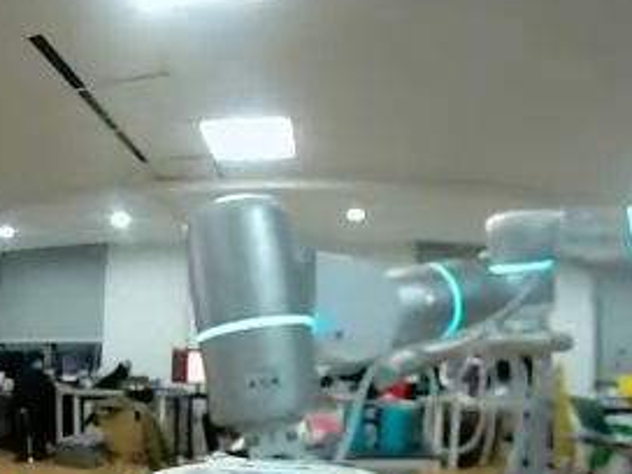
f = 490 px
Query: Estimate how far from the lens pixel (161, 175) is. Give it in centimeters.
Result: about 400.9 centimeters
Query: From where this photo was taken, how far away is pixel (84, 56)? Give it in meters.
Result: about 2.325 meters
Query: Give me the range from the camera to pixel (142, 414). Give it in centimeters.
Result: about 329.7 centimeters
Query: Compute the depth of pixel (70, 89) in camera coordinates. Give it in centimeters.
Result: about 258.7 centimeters
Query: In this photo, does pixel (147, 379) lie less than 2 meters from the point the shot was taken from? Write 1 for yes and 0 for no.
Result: 0
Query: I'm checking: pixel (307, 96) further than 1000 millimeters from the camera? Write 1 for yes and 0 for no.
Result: 1
